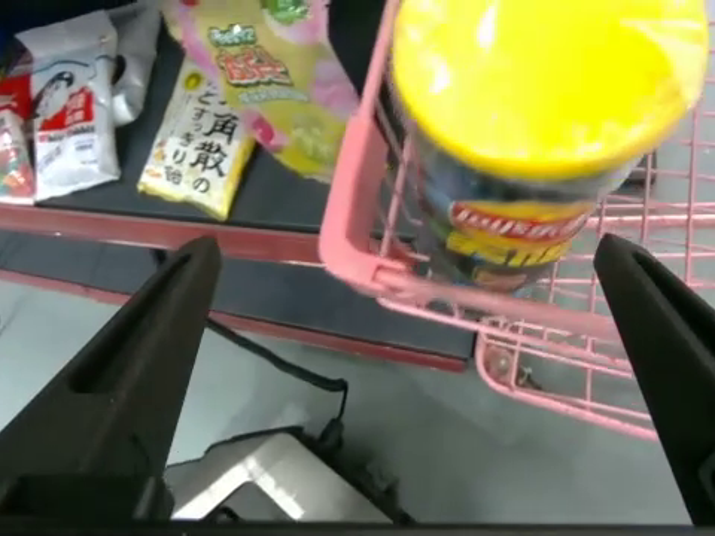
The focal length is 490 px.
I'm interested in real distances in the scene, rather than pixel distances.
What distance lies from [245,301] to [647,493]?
765 millimetres

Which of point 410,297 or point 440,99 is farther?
point 410,297

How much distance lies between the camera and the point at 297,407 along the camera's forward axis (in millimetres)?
985

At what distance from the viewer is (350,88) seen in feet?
1.188

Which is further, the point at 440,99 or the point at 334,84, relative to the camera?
the point at 334,84

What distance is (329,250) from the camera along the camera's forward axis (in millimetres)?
209

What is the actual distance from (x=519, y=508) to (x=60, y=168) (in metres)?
0.850

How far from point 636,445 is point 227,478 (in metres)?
0.651

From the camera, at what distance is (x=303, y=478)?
73.9 cm

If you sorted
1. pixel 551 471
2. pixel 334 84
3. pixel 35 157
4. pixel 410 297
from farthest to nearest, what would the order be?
1. pixel 551 471
2. pixel 35 157
3. pixel 334 84
4. pixel 410 297

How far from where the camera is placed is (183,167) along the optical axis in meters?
0.527

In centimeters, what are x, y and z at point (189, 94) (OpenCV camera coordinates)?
(-18.8, -19.5, 55.0)

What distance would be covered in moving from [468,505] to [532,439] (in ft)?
0.526

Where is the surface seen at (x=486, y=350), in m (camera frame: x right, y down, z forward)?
(0.206, 0.133, 0.776)

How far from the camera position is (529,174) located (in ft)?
0.345

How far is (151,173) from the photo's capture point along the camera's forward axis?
0.545 metres

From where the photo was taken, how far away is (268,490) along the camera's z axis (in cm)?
73.4

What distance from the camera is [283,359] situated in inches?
39.75

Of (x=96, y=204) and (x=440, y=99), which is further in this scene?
(x=96, y=204)

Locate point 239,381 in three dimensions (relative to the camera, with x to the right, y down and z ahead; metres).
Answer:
(-0.253, 0.244, 1.043)

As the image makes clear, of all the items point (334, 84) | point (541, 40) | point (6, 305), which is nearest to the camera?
point (541, 40)

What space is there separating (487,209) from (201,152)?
454 millimetres

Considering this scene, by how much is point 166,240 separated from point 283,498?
0.419 m
